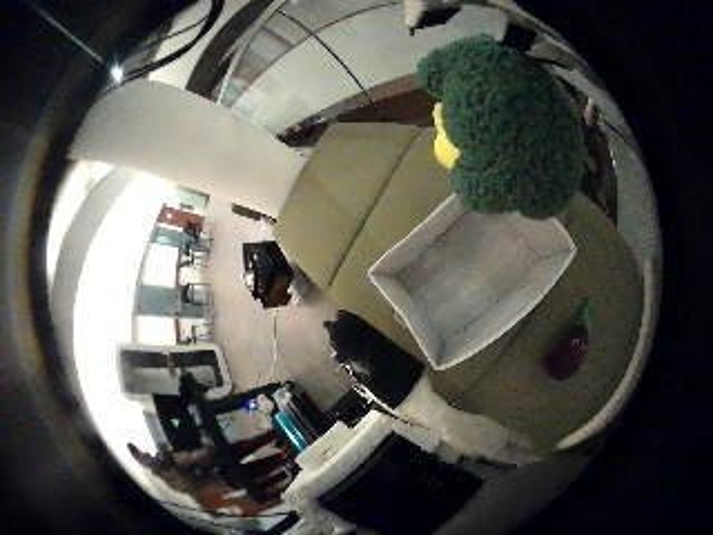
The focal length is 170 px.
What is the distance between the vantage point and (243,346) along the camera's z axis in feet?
6.376

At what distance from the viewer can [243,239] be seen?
234.6cm

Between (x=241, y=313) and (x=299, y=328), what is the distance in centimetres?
137.3

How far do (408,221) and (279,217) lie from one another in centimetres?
74.0

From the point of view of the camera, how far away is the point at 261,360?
1.633 metres

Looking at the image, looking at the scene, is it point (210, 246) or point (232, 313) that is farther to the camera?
point (210, 246)

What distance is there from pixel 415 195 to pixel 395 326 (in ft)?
1.337

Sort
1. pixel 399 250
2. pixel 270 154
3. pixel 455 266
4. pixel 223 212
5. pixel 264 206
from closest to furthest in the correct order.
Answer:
pixel 399 250, pixel 455 266, pixel 270 154, pixel 264 206, pixel 223 212

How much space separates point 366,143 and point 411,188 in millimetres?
325

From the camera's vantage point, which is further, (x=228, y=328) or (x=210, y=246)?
(x=210, y=246)

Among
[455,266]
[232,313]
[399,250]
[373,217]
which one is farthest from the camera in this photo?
[232,313]

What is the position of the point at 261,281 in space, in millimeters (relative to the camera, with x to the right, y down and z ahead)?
(-615, 123, 1014)

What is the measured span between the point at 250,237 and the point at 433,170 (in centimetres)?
248.4

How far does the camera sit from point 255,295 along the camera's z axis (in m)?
1.089

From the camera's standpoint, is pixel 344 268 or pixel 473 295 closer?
pixel 473 295

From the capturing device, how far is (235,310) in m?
2.223

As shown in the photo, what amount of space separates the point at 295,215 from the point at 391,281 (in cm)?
64.3

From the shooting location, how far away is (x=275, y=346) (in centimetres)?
149.9

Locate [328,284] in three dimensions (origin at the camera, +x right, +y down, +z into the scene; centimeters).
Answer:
(-10.2, 8.0, 63.5)

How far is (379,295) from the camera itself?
512mm

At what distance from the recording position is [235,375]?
213.1cm

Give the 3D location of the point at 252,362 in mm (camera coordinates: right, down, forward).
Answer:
(-1333, 1291, 1766)

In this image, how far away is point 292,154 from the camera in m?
1.005
